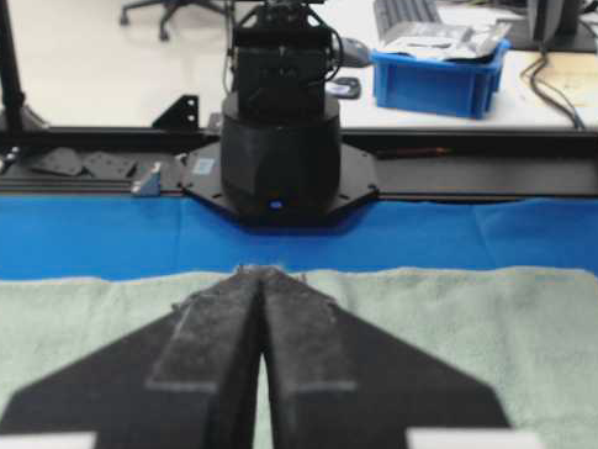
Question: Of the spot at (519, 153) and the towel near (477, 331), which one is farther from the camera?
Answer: the spot at (519, 153)

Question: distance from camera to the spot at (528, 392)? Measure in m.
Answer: Around 0.503m.

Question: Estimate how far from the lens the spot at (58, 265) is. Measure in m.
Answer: 0.612m.

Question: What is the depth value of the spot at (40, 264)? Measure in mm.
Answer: It's roughly 613mm from the lens.

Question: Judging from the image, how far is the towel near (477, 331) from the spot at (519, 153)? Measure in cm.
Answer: 33.7cm or so.

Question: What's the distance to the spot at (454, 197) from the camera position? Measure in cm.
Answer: It's 73.8cm away.

